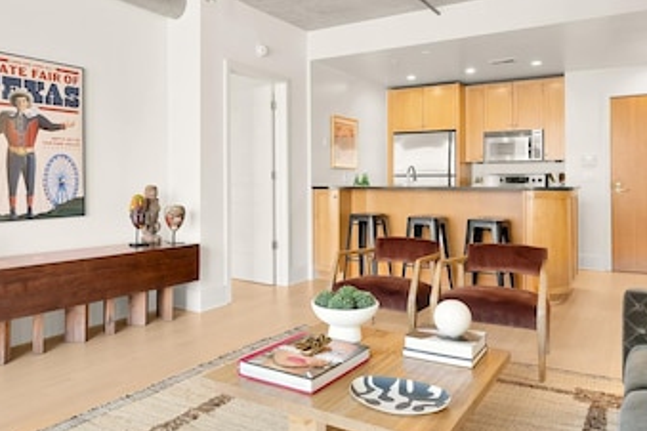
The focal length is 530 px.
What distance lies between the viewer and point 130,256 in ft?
12.9

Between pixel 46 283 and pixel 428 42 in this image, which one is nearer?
pixel 46 283

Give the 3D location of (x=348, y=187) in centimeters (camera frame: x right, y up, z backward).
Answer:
(27, 33, -594)

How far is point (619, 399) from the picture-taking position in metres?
2.76

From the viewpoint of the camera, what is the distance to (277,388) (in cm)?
196

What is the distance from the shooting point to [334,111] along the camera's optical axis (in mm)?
6464

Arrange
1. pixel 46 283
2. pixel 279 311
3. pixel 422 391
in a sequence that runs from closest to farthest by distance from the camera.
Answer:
1. pixel 422 391
2. pixel 46 283
3. pixel 279 311

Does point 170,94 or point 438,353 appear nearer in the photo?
point 438,353

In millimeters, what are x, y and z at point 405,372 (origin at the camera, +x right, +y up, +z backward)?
(320, -609, -2130)

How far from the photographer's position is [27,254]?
374 cm

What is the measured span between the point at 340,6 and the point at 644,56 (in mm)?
3388

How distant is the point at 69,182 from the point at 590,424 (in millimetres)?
3698

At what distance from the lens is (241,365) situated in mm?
2059

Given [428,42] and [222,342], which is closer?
[222,342]

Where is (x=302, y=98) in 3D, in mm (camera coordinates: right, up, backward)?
(-241, 1344, -5902)

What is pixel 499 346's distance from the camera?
147 inches

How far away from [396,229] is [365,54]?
6.35ft

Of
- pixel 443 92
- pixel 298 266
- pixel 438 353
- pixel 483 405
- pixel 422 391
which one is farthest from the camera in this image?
pixel 443 92

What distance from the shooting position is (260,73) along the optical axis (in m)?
5.28

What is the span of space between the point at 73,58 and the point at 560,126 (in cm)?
572

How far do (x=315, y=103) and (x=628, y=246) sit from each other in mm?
4143

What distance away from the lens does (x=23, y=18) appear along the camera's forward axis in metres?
3.63

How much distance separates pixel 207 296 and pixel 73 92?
200 cm
